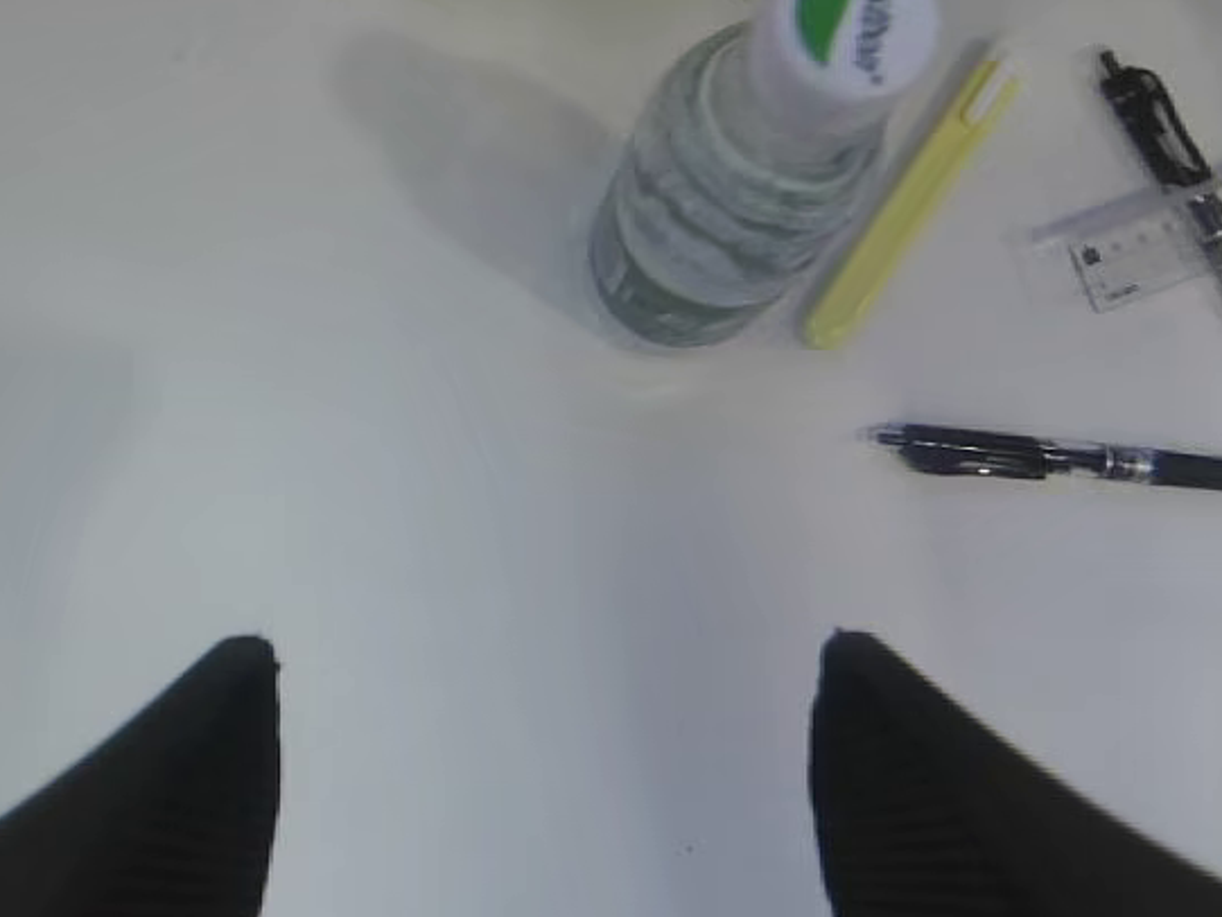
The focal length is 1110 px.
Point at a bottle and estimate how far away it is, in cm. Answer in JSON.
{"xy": [755, 152], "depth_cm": 23.1}
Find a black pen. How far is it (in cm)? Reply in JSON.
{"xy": [949, 452], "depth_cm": 36.9}
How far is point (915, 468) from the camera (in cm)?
37.1
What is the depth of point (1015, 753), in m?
0.093
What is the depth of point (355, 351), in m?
0.365
